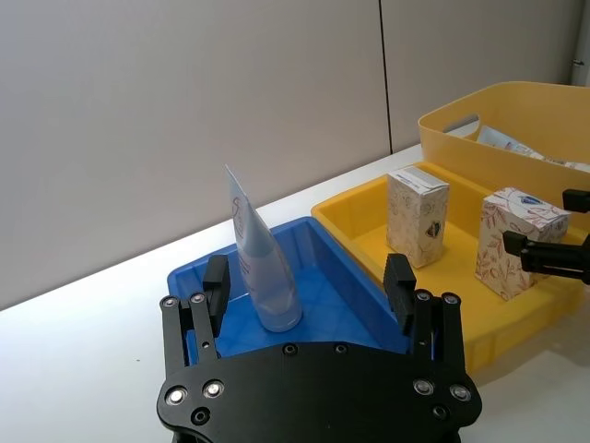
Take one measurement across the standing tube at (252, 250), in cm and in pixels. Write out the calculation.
Actual span ≈ 3.6 cm
Opposite edges: (239, 256), (276, 240)
Span in pixels = √((276 - 239)² + (256 - 240)²) = 40 px
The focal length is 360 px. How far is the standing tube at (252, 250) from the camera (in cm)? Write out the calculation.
Depth = focal length · actual span / span in pixels = 360 · 3.6 / 40 = 32.4 cm
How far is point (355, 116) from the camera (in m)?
0.600
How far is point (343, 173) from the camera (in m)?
0.649
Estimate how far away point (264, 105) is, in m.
0.519
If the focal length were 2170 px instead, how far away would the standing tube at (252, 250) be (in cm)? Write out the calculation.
Depth = focal length · actual span / span in pixels = 2170 · 3.6 / 40 = 195.3 cm
